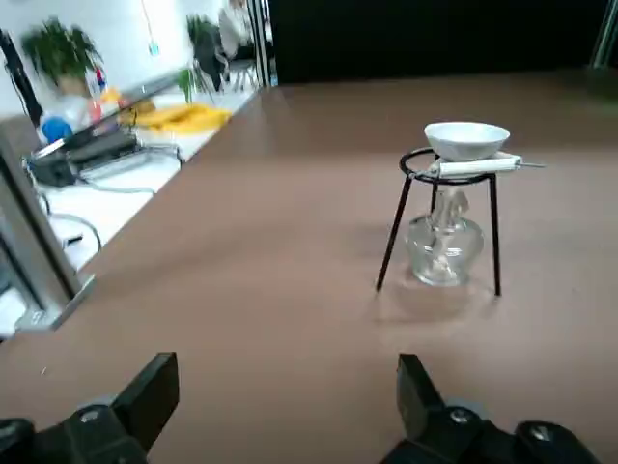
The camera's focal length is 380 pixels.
Which of these is closer to the viewer: the alcohol lamp at [443, 250] or the clay triangle at [476, 168]?
The closer one is the clay triangle.

How far does the tripod at [494, 232] lie from the point of view of this shot?
35.7 cm from the camera.

how far the alcohol lamp at [443, 250] from the crucible at [465, 139]
I get 12.2 cm.

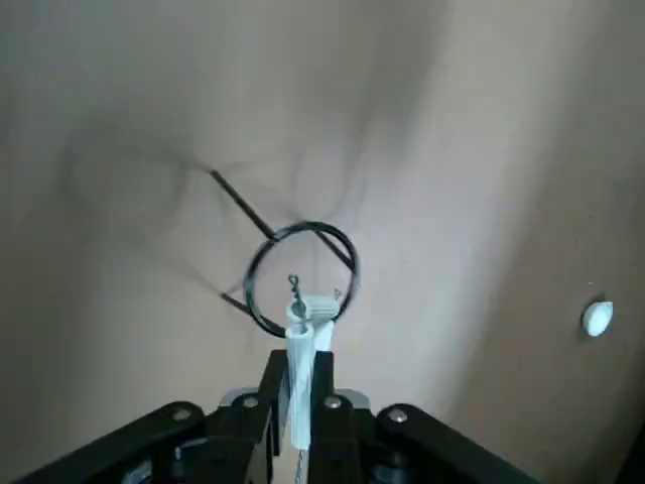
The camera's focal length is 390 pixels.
Which of these is closer to the viewer: point [399, 125] or the clay triangle at [307, 337]?
The closer one is the clay triangle at [307, 337].

How far does point [498, 258] lie from the point of view of this shot?
54.7 cm from the camera.

how far point [238, 306] from the clay triangle at [307, 337]
I get 24.6 cm.

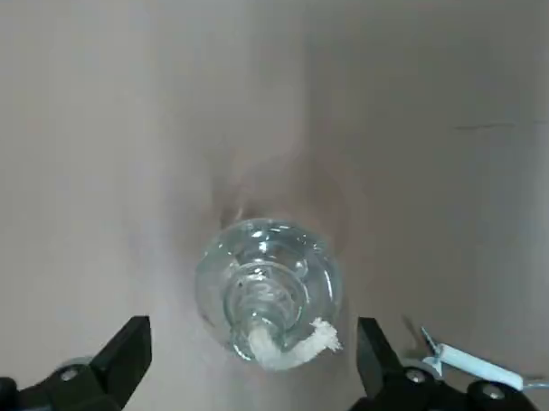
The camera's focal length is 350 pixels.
Which of these is closer to the viewer: point [82, 238] or the lamp at [269, 290]?
The closer one is the lamp at [269, 290].

How far does point [154, 340] lie from the point of view of this shot?
24.3 cm from the camera.

how far the lamp at [269, 290] from point [260, 342]
I get 3.5 cm.

